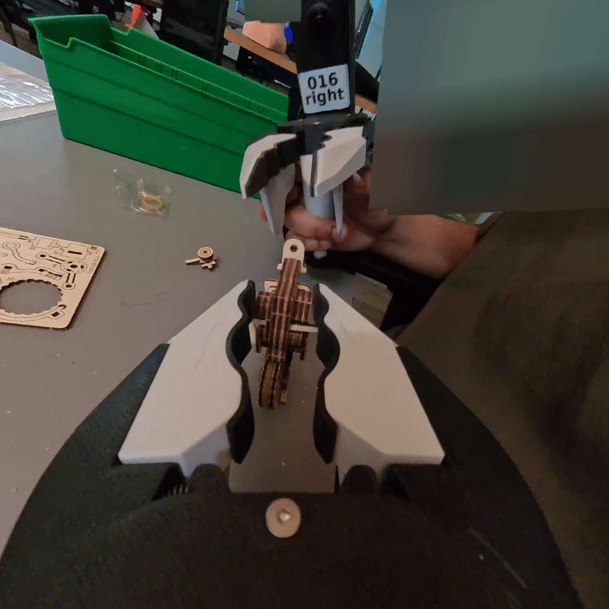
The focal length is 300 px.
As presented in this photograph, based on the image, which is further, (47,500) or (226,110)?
(226,110)

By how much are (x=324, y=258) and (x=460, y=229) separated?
0.536 feet

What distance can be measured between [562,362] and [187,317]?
0.246 m

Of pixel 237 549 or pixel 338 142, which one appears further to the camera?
pixel 338 142

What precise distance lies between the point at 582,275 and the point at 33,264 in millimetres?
365

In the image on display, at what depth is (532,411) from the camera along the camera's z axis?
184mm

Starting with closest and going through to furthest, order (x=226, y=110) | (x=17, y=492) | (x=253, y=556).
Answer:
(x=253, y=556) → (x=17, y=492) → (x=226, y=110)

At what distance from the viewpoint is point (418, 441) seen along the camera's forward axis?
0.067 meters

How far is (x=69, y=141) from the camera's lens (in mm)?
343

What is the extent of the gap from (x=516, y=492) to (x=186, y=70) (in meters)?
0.614

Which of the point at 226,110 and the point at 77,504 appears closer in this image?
the point at 77,504

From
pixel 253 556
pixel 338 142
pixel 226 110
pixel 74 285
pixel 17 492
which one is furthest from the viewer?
pixel 226 110

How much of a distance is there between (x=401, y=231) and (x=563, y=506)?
0.252 m

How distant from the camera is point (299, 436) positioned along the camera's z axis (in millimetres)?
196

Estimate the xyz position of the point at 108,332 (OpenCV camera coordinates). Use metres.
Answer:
(-0.133, 0.019, 0.193)

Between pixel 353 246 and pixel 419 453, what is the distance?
258 mm

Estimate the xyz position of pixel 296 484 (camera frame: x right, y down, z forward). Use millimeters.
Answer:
(-5, 107, 173)

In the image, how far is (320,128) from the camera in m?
0.228

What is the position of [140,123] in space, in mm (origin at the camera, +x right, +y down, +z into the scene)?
(-190, -208, 342)

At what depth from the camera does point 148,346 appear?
7.79 inches

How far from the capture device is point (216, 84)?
1.594ft

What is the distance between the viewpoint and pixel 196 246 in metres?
0.297

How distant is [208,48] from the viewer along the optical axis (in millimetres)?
2539
